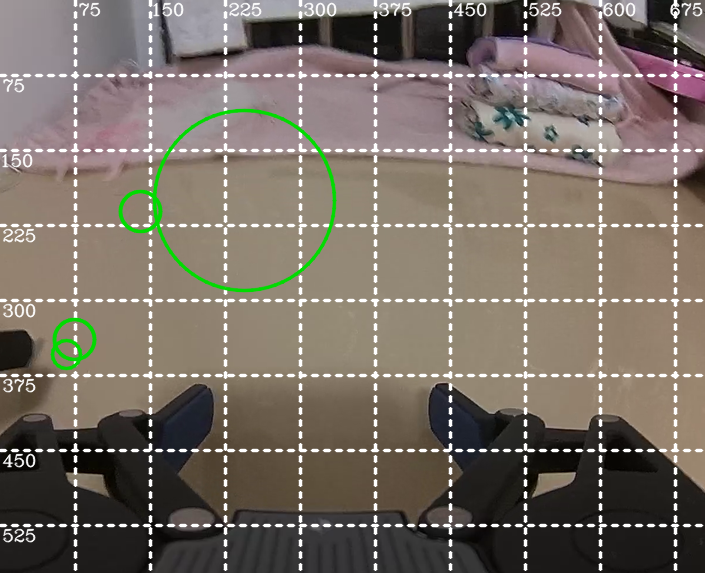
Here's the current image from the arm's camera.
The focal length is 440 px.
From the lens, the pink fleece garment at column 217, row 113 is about 44.3cm away.
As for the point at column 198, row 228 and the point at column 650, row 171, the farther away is the point at column 650, row 171.
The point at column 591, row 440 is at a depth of 7.8cm.
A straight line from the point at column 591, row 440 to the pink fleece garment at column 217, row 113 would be 47.1cm long.
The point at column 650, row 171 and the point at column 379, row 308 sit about 37.9cm from each other.
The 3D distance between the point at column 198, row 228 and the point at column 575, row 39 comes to 55.8cm.
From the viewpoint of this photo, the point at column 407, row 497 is 13.8cm away.
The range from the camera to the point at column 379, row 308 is 22.2cm.
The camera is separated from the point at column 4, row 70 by 39.9cm.
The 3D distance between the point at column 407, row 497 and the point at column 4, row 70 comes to 66.0cm.
